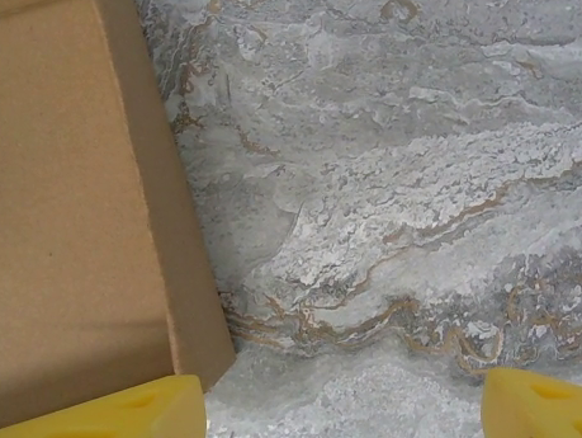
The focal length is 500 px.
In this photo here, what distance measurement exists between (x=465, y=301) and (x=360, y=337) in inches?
1.70

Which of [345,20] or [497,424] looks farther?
[345,20]

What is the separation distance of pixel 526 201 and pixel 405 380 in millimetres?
85

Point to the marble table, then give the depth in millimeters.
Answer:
(463, 156), 192 millimeters

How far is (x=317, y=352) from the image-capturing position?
0.192 metres

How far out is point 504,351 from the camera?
0.609 ft

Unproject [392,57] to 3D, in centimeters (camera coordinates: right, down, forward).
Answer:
(4.1, -6.6, 19.7)

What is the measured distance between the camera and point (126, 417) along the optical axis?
0.254ft

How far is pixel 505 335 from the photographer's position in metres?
0.186

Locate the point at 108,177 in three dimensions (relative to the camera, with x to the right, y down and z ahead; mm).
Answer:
(-72, -17, 202)

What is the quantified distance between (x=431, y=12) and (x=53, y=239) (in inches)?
6.97

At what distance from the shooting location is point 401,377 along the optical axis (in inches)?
7.41

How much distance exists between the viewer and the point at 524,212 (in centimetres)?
18.8

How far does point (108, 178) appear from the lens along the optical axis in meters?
0.202

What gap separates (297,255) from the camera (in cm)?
19.5

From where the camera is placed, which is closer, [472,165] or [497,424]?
[497,424]

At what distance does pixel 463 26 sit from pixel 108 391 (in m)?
0.201
